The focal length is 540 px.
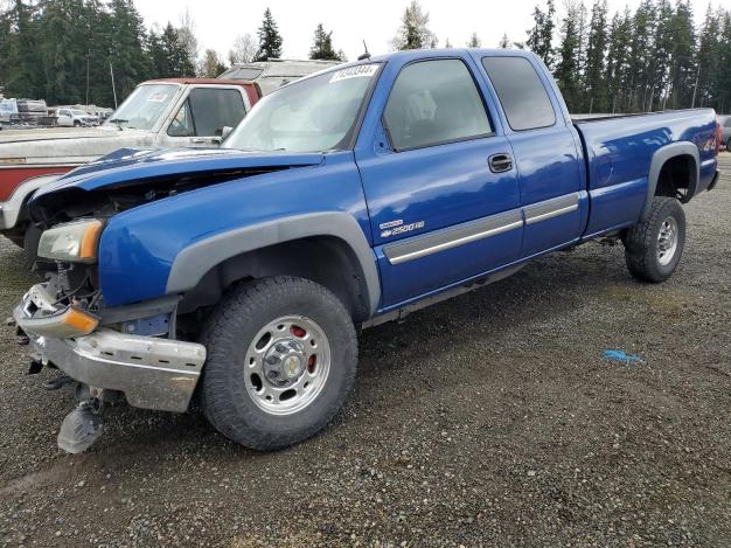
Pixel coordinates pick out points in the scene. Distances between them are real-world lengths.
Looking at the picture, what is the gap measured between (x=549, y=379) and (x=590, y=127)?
6.73ft

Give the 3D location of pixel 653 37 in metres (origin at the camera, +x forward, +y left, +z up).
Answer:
(73.88, -39.17, 32.09)

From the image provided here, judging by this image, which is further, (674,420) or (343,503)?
(674,420)

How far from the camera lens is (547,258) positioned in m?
6.23

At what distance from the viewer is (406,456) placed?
8.55 ft

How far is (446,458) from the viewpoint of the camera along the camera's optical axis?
2.58 meters

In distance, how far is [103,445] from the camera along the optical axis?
2795 millimetres

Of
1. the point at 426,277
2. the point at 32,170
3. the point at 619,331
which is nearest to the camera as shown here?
the point at 426,277

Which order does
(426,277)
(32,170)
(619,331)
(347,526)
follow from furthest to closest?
(32,170) > (619,331) > (426,277) > (347,526)

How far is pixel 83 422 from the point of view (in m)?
2.45

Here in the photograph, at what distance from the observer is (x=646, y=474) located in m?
2.42

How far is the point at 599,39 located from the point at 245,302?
3129 inches

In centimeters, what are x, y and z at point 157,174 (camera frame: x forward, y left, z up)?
(238, 92, 44)

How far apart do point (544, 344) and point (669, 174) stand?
8.70 feet

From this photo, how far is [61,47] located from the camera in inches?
2781

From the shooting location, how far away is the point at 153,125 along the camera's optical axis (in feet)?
21.8

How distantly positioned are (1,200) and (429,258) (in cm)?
473

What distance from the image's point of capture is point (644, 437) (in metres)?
2.69

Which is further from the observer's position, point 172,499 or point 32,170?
point 32,170

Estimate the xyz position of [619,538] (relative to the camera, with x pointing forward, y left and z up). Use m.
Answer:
(2.07, -0.97, -1.01)

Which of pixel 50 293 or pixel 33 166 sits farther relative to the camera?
pixel 33 166

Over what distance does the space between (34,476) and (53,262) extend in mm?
1062

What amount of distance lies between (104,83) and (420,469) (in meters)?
84.4
